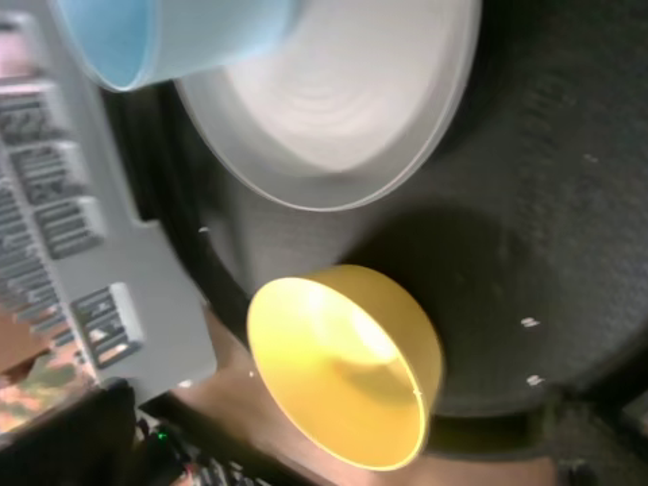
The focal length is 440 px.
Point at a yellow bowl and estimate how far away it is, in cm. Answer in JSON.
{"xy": [343, 339], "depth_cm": 28.8}
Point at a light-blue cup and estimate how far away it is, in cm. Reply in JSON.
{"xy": [211, 26], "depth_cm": 17.8}
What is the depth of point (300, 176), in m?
0.25
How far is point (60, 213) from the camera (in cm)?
31.2
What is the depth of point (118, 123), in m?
0.33
